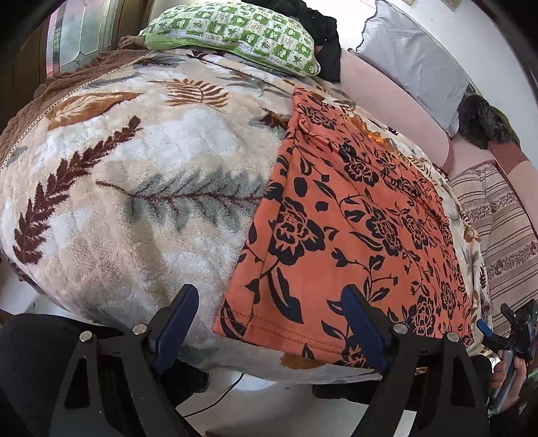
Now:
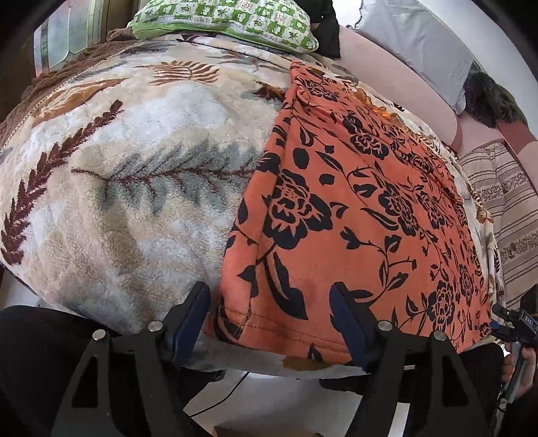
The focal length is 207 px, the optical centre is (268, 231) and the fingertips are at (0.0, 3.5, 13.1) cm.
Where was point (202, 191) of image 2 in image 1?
[219, 214]
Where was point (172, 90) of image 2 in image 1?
[188, 115]
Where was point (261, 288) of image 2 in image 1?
[263, 296]
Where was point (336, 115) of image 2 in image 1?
[333, 144]
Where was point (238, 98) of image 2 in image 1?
[247, 126]
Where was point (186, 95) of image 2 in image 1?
[201, 122]
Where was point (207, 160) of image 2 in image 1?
[222, 186]
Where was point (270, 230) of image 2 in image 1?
[274, 249]
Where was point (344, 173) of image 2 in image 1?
[336, 200]
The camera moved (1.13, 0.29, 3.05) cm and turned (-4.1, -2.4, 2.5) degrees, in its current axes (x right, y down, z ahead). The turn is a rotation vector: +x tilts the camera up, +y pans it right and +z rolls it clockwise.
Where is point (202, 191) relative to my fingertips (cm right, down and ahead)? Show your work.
In image 1: (219, 214)
Lens distortion: small
Without the rotation = (219, 214) rotated by (4.1, 2.4, -2.5) degrees = (227, 201)
Disparity in x = 227 - 202 = 25 px
Pixels from centre = 227 - 268 = -41 px
Depth = (focal length × move right - pixels from centre × move ahead) / disparity = (207 × 1.13 - (-41) × 3.05) / 25 = (233.91 - (-125.05)) / 25 = 358.96 / 25 = 14.4 cm
Right of the camera ≈ -4.8 cm
Down from the camera ≈ -2.9 cm
Offset = (right, down, depth) - fingertips = (-4.8, -2.9, 14.4) - (0.0, 3.5, 13.1) = (-4.8, -6.4, 1.3) cm
Between the fingers? no
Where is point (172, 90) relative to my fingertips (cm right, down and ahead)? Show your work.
In image 1: (188, 115)
Lens distortion: too large to triangulate
Depth ≈ 17.0 cm
Right of the camera ≈ -10.5 cm
Down from the camera ≈ -15.4 cm
Offset = (right, down, depth) - fingertips = (-10.5, -15.4, 17.0) - (0.0, 3.5, 13.1) = (-10.5, -18.9, 3.9) cm
Between the fingers? no
